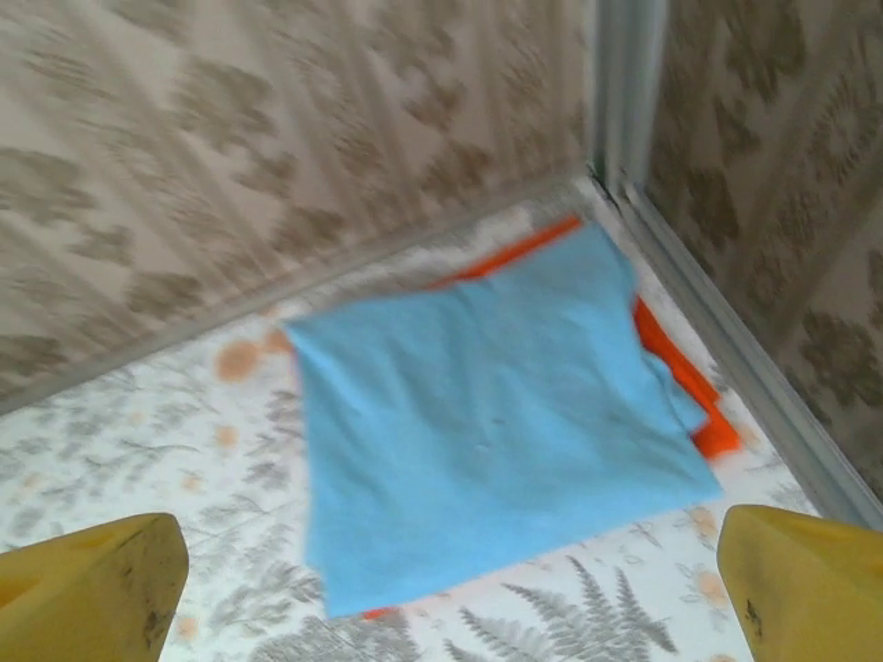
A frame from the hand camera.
[request] Estimate the straight-line distance from the gripper tips to the blue cloth at pixel <494, 424>. Answer in centimeters.
[reply] The blue cloth at pixel <494, 424> is located 23 centimetres from the end effector's fingertips.
